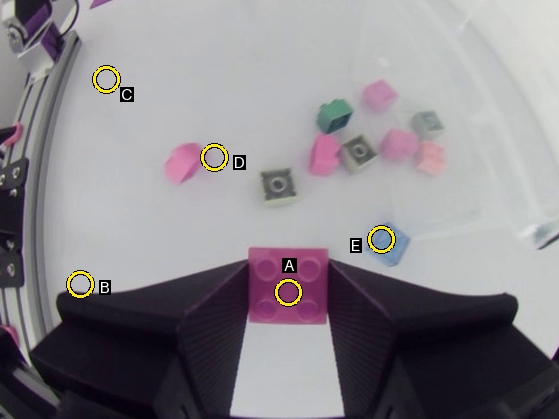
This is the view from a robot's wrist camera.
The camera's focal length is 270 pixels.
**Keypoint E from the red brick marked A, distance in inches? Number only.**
6.5

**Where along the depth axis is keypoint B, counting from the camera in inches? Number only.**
8.8

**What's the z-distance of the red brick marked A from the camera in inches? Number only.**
3.9

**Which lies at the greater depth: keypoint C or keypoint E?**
keypoint C

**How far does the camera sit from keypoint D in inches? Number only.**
10.6

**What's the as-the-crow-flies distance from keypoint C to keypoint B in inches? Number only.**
11.2

